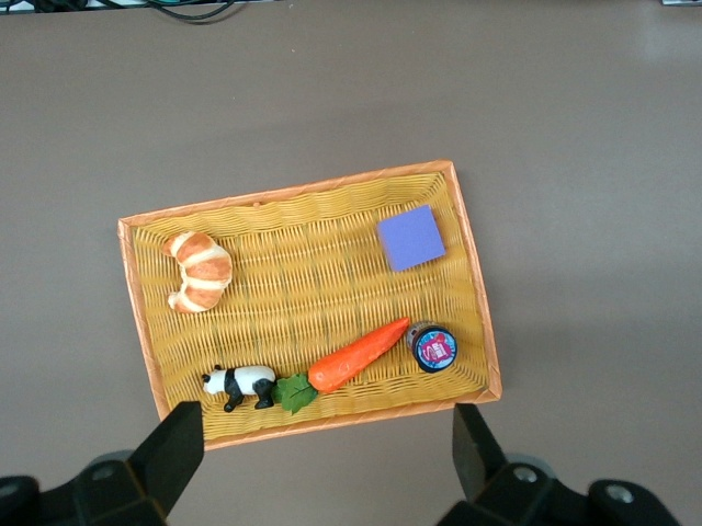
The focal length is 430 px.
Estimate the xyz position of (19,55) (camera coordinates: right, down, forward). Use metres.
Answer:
(-0.434, -0.275, 0.547)

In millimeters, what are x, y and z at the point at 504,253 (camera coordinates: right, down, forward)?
(193, -18, 548)

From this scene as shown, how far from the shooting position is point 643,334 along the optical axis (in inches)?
21.60

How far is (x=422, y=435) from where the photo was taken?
54.7 centimetres

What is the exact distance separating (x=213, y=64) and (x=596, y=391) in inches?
25.78

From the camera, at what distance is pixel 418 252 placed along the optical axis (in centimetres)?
48.2

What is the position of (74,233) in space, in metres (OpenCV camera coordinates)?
(-0.364, -0.044, 0.547)

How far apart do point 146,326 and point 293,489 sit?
0.914ft

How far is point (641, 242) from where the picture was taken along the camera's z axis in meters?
0.548

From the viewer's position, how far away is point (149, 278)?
1.657 ft

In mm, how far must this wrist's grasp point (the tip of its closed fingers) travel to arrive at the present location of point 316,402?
374

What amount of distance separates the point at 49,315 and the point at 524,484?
2.049ft

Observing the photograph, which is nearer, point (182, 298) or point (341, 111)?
point (182, 298)

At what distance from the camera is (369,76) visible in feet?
1.797

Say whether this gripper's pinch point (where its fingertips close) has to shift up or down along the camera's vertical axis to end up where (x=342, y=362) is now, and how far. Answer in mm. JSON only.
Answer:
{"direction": "down", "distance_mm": 52}

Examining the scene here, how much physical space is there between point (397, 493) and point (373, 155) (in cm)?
43.9

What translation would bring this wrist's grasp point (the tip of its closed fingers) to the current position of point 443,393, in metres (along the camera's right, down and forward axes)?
(0.116, 0.087, 0.337)

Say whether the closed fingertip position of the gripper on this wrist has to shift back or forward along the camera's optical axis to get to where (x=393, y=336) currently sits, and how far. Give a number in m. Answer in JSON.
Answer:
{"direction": "forward", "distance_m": 0.358}

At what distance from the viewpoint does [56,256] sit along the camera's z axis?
54.7 cm

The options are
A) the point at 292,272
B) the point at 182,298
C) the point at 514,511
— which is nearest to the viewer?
the point at 514,511

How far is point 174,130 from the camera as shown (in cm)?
54.8

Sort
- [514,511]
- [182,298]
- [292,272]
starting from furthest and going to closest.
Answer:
[292,272] > [182,298] > [514,511]

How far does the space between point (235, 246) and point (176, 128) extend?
17.1 cm

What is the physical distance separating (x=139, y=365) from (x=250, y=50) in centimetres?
43.3

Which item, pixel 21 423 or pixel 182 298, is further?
pixel 21 423

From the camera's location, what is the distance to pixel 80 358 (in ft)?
1.794
